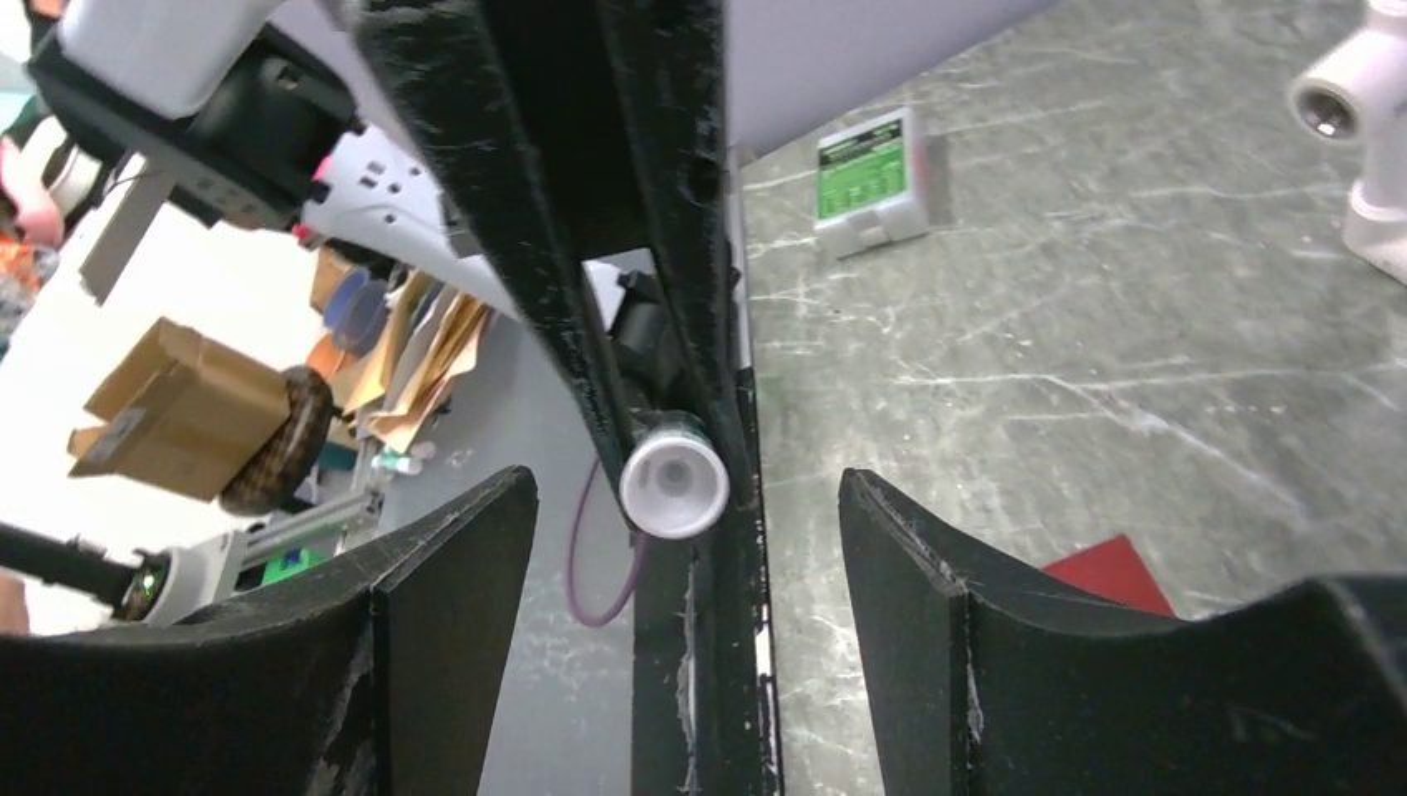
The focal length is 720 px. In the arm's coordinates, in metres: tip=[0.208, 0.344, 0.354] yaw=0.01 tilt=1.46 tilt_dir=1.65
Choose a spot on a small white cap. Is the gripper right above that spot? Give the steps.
Small white cap: pixel (676, 473)
Where the gripper would land: (688, 485)
Offset right in the picture ~ 0.004 m
Offset up in the picture ~ -0.003 m
Picture right, in the arm's axes = (cos(yaw), sin(yaw)) = (cos(0.01), sin(0.01)) = (1.000, 0.010)
Picture up, in the arm's axes = (-sin(yaw), cos(yaw)) = (-0.010, 1.000)
Move = offset right * picture right + offset up * picture up = 0.004 * (1.000, 0.010) + (-0.003) * (-0.010, 1.000) = (0.004, -0.003) m
Goal = tip + move = (0.208, 0.344) + (0.004, -0.003) = (0.212, 0.341) m
Length of the move = sqrt(0.004**2 + (-0.003)**2) = 0.005 m
Lined up (within 0.02 m)? 0.005 < 0.02, so yes
